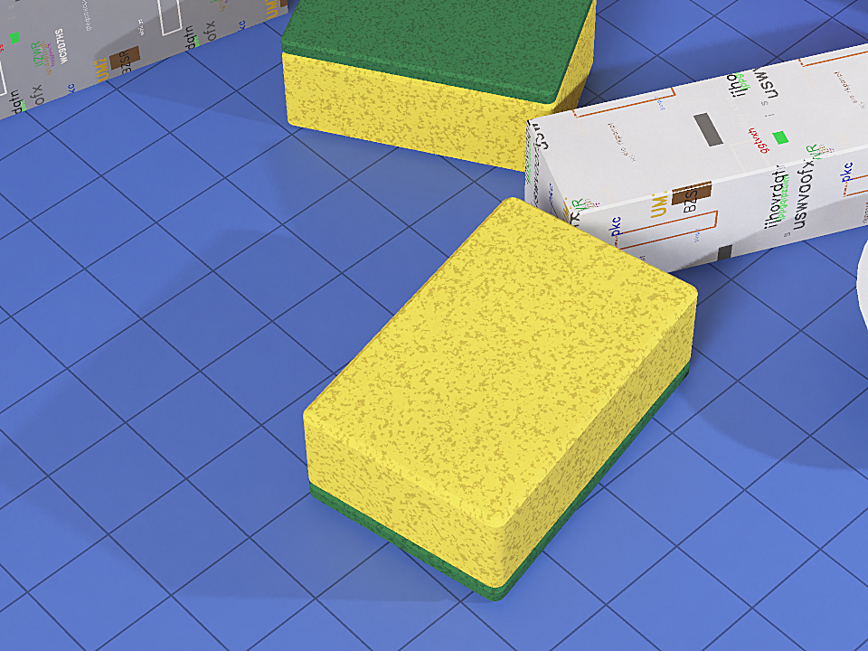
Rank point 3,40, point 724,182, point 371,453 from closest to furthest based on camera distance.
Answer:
point 371,453 → point 724,182 → point 3,40

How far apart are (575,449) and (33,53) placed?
248mm

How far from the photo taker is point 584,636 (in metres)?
0.655

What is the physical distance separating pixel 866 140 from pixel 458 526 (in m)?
0.190

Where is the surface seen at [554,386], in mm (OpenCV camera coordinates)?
(35, 17, 663)

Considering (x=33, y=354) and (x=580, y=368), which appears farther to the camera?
(x=33, y=354)

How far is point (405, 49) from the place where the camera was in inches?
29.71

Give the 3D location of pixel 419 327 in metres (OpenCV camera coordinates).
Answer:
(-0.004, 0.001, 0.678)

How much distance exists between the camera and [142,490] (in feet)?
2.265

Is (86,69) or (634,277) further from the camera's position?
(86,69)

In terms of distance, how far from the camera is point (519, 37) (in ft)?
2.485

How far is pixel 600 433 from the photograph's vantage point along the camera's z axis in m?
0.669

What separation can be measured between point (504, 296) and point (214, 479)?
103mm

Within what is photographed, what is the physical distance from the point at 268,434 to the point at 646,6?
0.750ft

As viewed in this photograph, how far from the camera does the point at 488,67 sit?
2.456 feet

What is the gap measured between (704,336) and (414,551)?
123 millimetres

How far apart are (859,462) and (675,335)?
68 millimetres

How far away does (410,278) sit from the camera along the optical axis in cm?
74.3

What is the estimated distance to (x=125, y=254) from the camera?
75.2cm

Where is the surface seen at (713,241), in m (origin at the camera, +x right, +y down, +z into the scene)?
(0.089, -0.027, 0.738)

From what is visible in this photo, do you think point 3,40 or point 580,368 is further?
point 3,40

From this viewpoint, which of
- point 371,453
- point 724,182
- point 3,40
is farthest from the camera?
point 3,40

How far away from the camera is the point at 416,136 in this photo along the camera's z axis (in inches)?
30.43
